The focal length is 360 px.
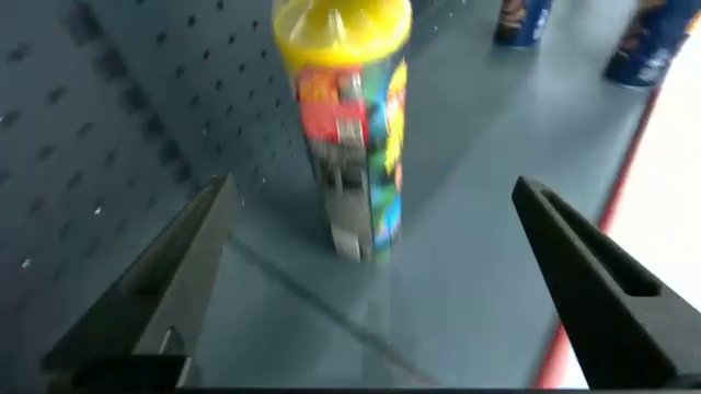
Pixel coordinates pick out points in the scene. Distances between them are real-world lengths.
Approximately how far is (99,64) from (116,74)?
11mm

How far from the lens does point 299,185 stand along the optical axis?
1.271 ft

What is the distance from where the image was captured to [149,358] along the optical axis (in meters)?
0.065

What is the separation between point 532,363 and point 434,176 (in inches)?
7.56

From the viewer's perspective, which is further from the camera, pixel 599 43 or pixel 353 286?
pixel 599 43

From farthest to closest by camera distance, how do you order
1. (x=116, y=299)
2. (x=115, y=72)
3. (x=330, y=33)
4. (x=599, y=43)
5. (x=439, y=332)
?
(x=599, y=43) > (x=439, y=332) > (x=115, y=72) > (x=330, y=33) > (x=116, y=299)

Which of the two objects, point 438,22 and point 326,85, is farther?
point 438,22

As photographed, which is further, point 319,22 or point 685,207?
point 685,207

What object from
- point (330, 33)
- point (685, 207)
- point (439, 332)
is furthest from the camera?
point (685, 207)

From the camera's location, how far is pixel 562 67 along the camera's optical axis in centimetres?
48.2

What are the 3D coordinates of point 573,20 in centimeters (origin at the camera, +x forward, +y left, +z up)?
(55.9, -34.6, 28.9)

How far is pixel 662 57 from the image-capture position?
414mm

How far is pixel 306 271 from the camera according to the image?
0.324 metres

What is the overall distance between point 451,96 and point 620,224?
23.8 centimetres

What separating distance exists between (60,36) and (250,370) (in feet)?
0.810

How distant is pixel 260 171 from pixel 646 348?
0.332 meters

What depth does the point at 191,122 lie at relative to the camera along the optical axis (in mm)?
282

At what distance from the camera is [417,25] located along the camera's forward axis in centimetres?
51.8

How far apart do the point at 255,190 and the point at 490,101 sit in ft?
1.003

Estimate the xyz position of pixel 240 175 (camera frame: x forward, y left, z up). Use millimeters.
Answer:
(345, 105, 29)

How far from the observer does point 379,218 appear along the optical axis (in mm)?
279

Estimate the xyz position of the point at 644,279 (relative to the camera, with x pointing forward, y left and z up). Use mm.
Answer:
(86, -70, -17)

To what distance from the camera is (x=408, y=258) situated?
12.71 inches
